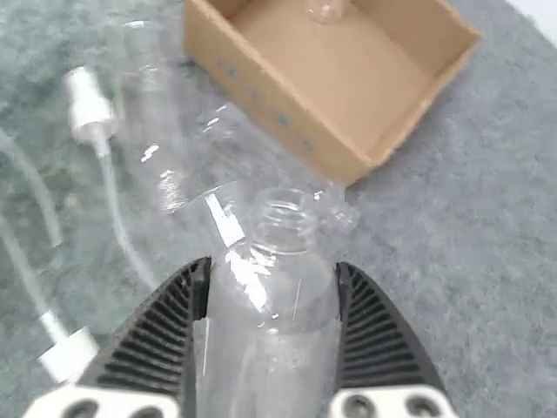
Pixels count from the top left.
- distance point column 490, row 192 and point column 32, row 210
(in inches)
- That's roughly 12.8 in.
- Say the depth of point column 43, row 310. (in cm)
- It's roughly 21.7 cm from the lens.
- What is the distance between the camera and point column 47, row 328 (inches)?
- Around 8.5 in.
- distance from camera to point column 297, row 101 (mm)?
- Looks like 232 mm.
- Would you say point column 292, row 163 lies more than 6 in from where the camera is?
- yes
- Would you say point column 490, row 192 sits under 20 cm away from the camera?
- no
